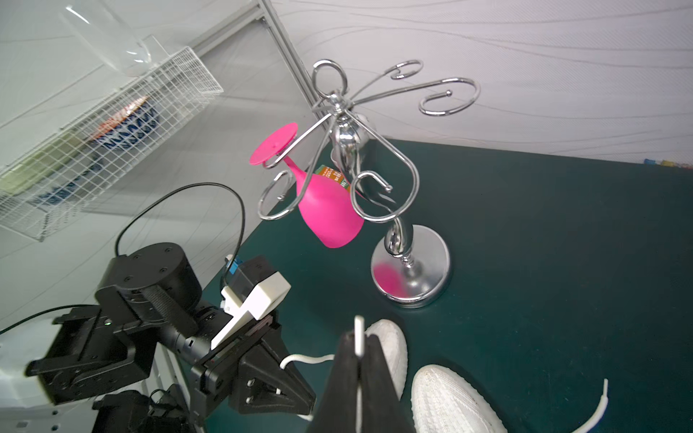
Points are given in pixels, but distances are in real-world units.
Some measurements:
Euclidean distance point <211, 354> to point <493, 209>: 49 cm
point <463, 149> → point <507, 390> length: 46 cm
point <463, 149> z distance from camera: 59 cm
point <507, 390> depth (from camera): 31 cm
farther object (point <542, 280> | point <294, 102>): point <294, 102>
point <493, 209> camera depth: 47 cm
